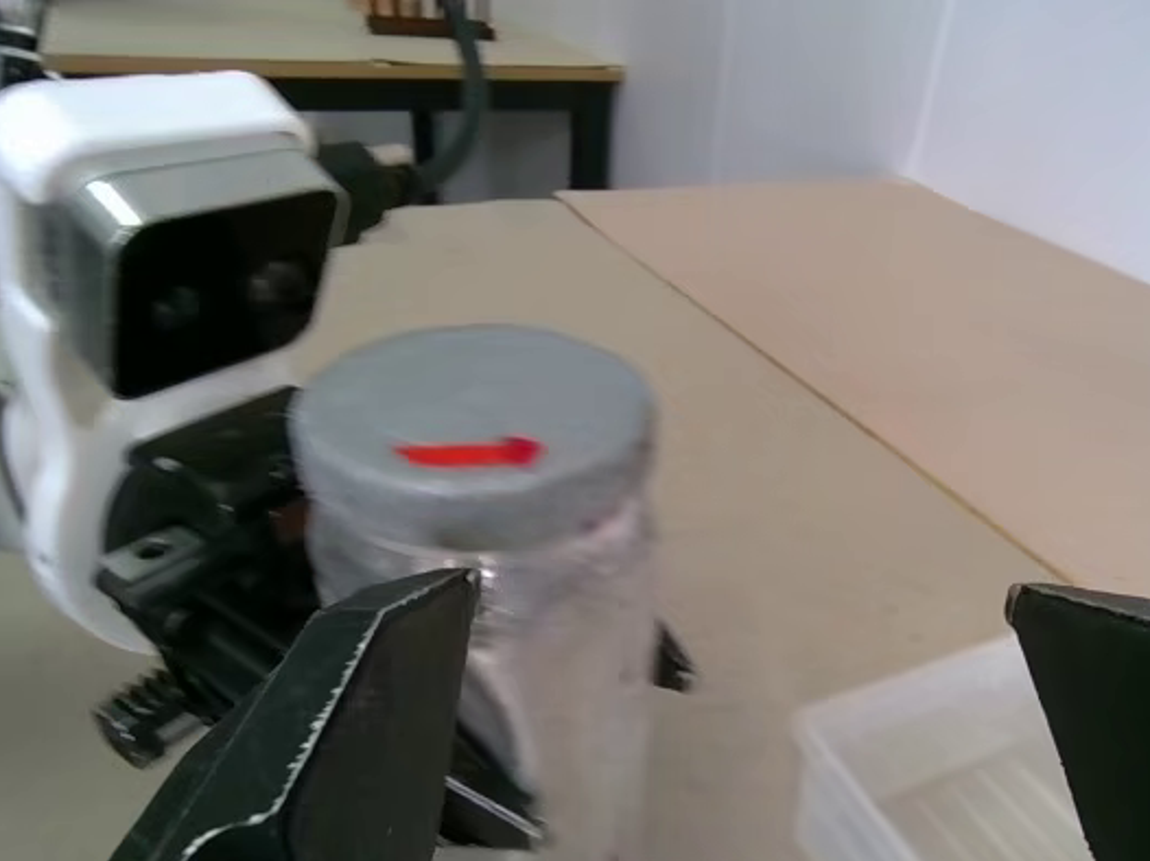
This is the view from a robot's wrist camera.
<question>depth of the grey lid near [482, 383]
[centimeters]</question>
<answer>12.4 centimeters.</answer>
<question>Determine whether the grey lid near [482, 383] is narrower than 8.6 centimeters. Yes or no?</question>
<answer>Yes.</answer>
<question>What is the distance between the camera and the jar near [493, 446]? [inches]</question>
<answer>4.4 inches.</answer>
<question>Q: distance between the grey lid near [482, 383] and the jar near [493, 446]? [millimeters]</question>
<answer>16 millimeters.</answer>
